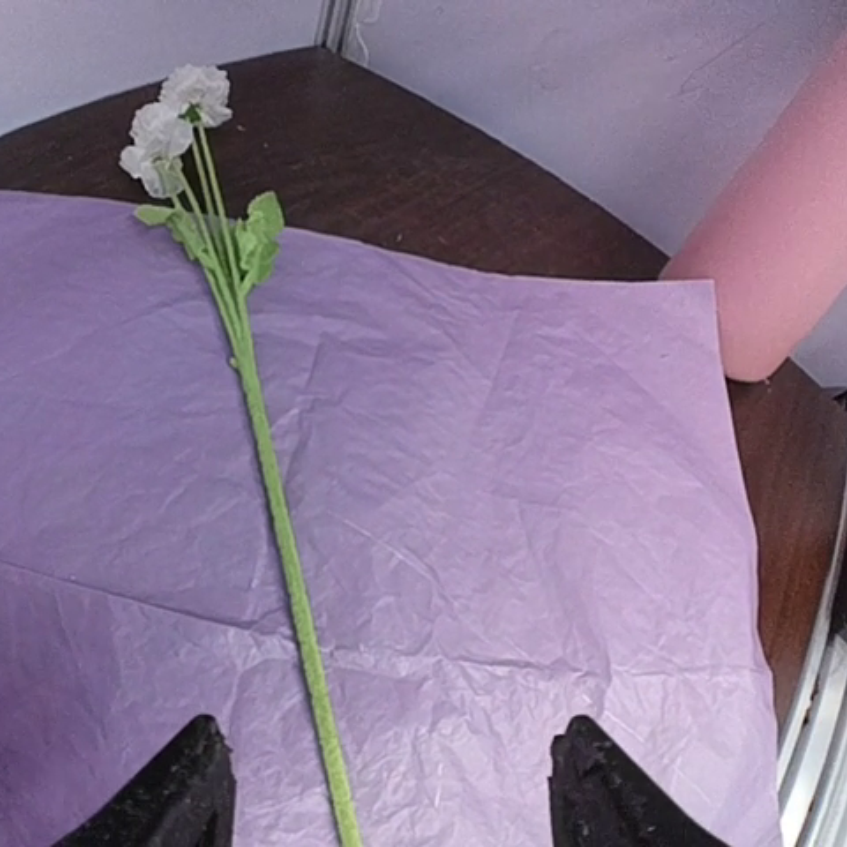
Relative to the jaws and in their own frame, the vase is 26.3 centimetres right, 9.8 centimetres up and 26.9 centimetres forward.
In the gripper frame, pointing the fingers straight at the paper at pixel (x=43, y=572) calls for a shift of 14.9 centimetres left and 5.6 centimetres down.
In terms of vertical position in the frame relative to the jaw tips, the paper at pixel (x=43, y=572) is further up.
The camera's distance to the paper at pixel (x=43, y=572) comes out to 22.1 centimetres.
